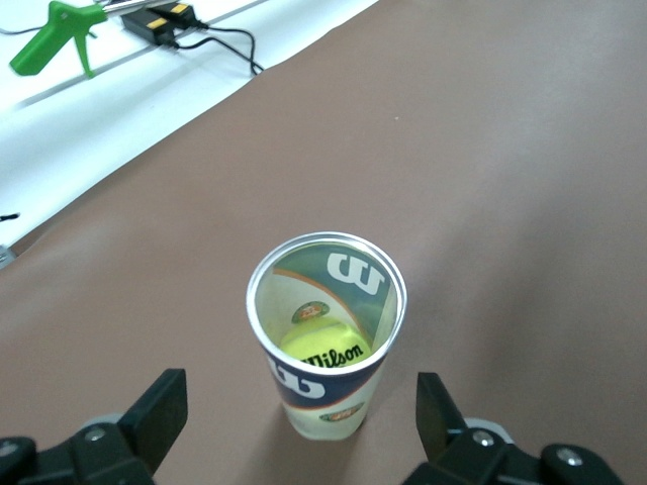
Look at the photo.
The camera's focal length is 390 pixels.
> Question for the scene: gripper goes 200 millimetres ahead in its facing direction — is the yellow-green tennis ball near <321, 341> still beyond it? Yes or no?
no
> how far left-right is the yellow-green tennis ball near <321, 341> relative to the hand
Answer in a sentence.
Lining my fingers up with the yellow-green tennis ball near <321, 341> takes a sideways move of 7 millimetres to the right.
